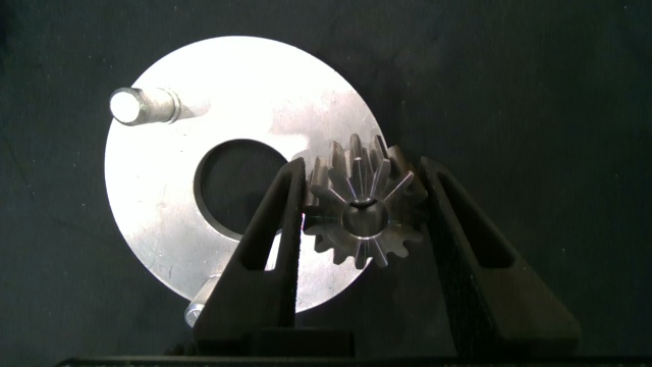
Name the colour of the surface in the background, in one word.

Black

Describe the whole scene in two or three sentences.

A dark gripper holds a shiny metal gear with a hole through its centre. Behind it, a round silver plate with a large central hole and upright pegs rests on a black surface.

Which one is deeper in the image, the point at (116, 136) or the point at (35, 266)?

point at (35, 266)

Which one is more in the foreground, the point at (354, 248) or the point at (388, 97)?

point at (354, 248)

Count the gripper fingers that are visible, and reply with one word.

Two

